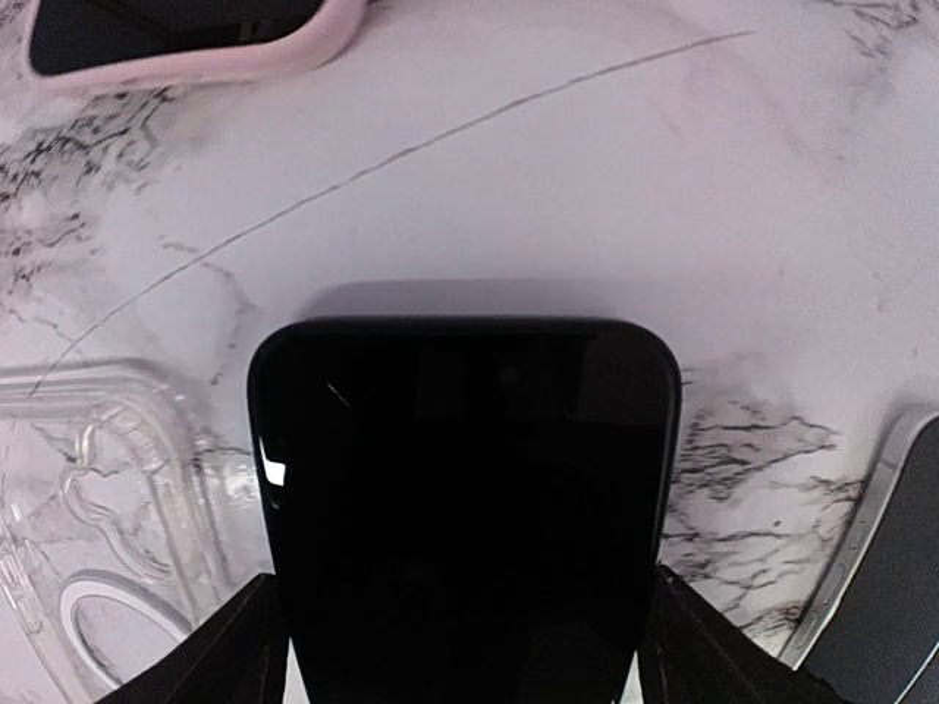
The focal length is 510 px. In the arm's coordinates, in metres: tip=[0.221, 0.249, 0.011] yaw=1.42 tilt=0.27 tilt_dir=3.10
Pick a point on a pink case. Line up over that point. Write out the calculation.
Pink case: pixel (330, 28)
Where the gripper would land: (463, 604)
Offset right in the image ≈ -0.019 m
Offset up in the image ≈ 0.104 m
Image right, in the arm's axes = (cos(yaw), sin(yaw)) = (cos(1.42), sin(1.42)) = (0.150, 0.989)
Image up, in the arm's axes = (-sin(yaw), cos(yaw)) = (-0.989, 0.150)
Move = offset right × image right + offset up × image up = -0.019 × (0.150, 0.989) + 0.104 × (-0.989, 0.150) = (-0.106, -0.003) m
Target = tip + move = (0.221, 0.249) + (-0.106, -0.003) = (0.115, 0.246) m
Length of the move = √((-0.106)² + (-0.003)²) = 0.106 m
Already lined up (within 0.02 m)? 0.106 ≥ 0.02, so no
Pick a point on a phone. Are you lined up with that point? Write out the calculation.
Phone: pixel (464, 473)
Where the gripper would land: (463, 604)
Offset right in the image ≈ 0.001 m
Offset up in the image ≈ 0.032 m
Image right, in the arm's axes = (cos(yaw), sin(yaw)) = (cos(1.42), sin(1.42)) = (0.150, 0.989)
Image up, in the arm's axes = (-sin(yaw), cos(yaw)) = (-0.989, 0.150)
Move = offset right × image right + offset up × image up = 0.001 × (0.150, 0.989) + 0.032 × (-0.989, 0.150) = (-0.031, 0.006) m
Target = tip + move = (0.221, 0.249) + (-0.031, 0.006) = (0.190, 0.255) m
Length of the move = √((-0.031)² + 0.006²) = 0.032 m
Lined up (within 0.02 m)? 0.032 ≥ 0.02, so no
